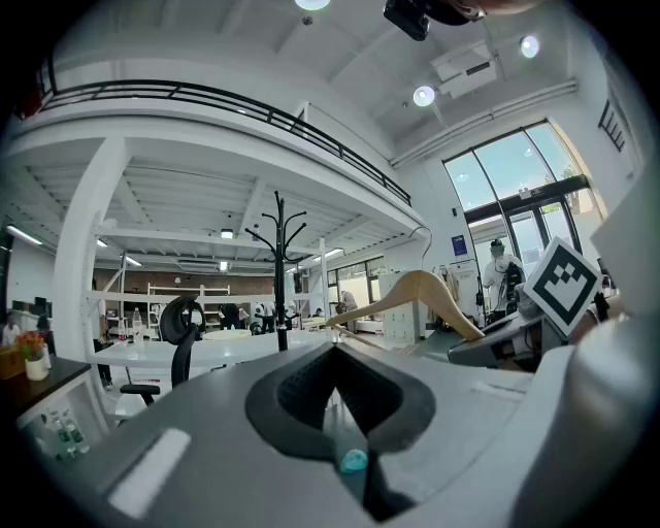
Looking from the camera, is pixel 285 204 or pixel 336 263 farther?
pixel 336 263

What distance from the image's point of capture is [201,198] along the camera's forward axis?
1.83 metres

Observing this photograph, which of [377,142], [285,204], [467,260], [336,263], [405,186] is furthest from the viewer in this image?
[336,263]

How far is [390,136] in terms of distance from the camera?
3543 millimetres

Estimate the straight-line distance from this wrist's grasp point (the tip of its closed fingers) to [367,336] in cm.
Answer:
478.8

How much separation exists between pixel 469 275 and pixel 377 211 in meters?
2.60

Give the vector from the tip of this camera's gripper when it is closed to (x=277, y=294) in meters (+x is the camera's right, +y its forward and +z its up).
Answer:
(-0.297, 0.697, -0.118)

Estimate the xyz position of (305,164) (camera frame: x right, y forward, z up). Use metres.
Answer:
(-0.280, 1.525, 1.077)

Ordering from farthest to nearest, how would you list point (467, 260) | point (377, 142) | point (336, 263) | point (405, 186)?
point (336, 263) > point (405, 186) > point (377, 142) > point (467, 260)

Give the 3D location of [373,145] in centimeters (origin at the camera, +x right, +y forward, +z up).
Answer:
(111.9, 346.9, 309.0)

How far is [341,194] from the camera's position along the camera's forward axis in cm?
185.4

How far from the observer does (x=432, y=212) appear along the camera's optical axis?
3.46 metres

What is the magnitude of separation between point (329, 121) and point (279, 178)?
99.39 inches

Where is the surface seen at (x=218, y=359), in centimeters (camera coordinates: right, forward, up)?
(-76.0, 80.8, -65.0)

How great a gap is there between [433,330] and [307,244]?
3.91m

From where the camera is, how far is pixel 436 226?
3.38 metres

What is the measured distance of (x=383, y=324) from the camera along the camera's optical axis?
13.020 feet

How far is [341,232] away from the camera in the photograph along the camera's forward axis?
3315mm

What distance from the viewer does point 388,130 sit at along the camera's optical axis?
3.35 m

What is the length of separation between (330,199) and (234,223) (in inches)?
77.11

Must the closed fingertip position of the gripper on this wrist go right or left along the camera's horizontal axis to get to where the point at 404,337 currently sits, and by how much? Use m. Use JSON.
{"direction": "right", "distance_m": 1.815}

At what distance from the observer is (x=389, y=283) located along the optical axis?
3.94m

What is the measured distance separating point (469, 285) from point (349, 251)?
3.58 m

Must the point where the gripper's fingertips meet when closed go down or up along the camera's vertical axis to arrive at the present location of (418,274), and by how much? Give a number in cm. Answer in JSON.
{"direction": "up", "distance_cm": 3.5}

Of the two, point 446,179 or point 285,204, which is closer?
point 285,204

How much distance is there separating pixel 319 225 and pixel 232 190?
5.930 feet

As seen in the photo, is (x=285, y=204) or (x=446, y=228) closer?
(x=285, y=204)
